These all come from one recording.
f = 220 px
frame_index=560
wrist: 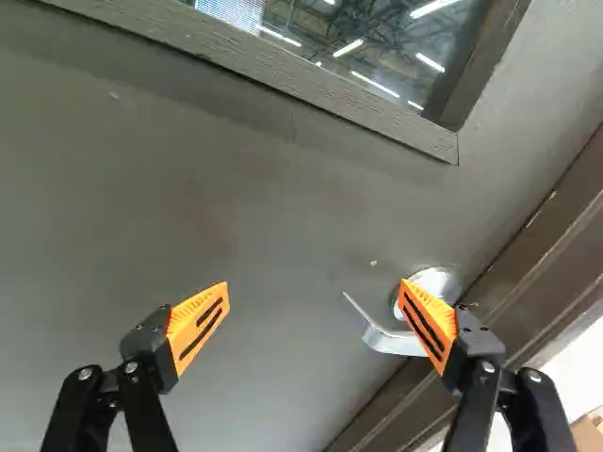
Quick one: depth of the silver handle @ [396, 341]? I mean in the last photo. about 19.4 cm
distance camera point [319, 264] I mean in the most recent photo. about 21.9 cm
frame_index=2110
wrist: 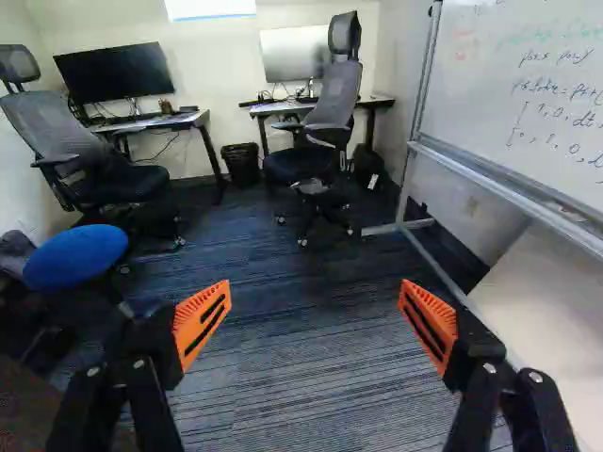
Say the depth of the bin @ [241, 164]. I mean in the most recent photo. about 230.4 cm
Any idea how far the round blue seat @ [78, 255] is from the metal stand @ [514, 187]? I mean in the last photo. about 151.3 cm
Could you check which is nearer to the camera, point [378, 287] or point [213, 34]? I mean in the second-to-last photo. point [213, 34]
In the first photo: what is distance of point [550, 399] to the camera about 8.8 cm
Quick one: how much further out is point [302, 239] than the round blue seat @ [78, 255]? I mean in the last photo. about 82.6 cm
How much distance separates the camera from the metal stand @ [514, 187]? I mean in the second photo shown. about 72.9 cm
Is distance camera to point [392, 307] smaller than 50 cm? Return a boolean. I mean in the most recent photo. false
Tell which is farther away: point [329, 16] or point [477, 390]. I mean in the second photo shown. point [329, 16]
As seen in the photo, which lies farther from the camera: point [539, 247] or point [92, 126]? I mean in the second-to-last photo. point [539, 247]
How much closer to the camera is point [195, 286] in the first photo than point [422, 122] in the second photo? 95.5 cm
